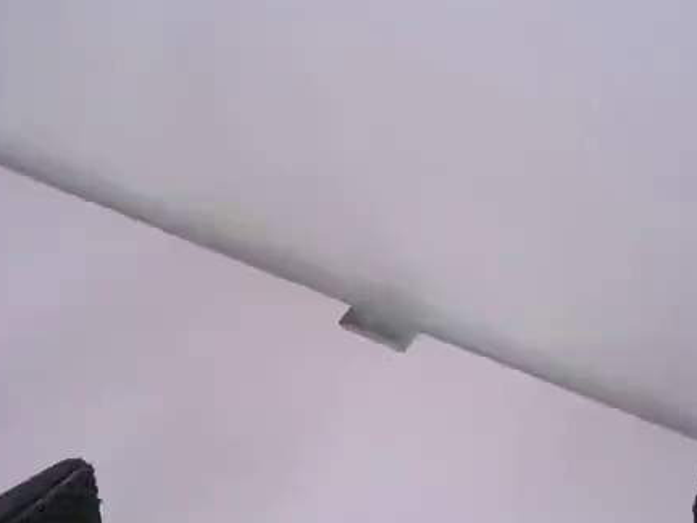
Input: From the camera's point of view, is point column 457, row 149 more than 30 centimetres away? (Y/N)
Output: Y.
Input: Can you tell me which is farther away, point column 491, row 113 or point column 50, row 504?
Output: Point column 491, row 113.
Input: the camera and point column 668, row 175 less than 20 centimetres apart? (Y/N)
Output: N.
Input: From point column 491, row 113, how far is point column 50, row 504?
Output: About 41.4 centimetres.
